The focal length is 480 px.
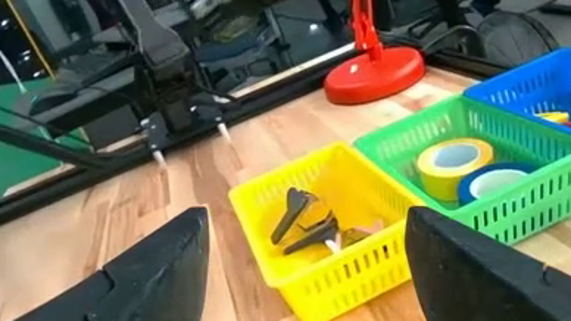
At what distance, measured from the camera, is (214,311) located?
379 mm

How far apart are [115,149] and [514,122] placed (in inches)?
24.31

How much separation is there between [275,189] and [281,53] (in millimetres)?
3115

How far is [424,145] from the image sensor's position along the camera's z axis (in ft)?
1.456

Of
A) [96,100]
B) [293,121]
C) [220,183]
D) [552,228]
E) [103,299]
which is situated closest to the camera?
[103,299]

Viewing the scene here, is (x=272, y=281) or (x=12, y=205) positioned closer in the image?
(x=272, y=281)

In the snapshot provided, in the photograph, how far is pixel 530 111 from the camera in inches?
17.85

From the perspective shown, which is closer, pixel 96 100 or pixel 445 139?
pixel 445 139

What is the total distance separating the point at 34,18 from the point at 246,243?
384.5 centimetres

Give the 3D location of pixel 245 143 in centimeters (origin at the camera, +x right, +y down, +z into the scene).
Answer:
(-5.8, -2.5, 68.2)

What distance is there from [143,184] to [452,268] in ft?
2.086

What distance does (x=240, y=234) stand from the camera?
468 mm

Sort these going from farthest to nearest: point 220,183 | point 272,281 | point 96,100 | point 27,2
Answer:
point 27,2, point 96,100, point 220,183, point 272,281

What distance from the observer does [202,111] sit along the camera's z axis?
0.781 m

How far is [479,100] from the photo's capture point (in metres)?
0.414

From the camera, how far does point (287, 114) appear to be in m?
0.730

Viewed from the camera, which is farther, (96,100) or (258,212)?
(96,100)

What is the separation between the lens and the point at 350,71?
0.722 meters

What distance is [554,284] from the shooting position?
0.071 meters

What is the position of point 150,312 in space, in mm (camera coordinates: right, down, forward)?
(-19, 22, 68)

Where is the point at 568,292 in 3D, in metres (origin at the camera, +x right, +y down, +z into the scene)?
(0.040, 0.018, 0.069)

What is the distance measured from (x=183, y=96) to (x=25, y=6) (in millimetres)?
3498
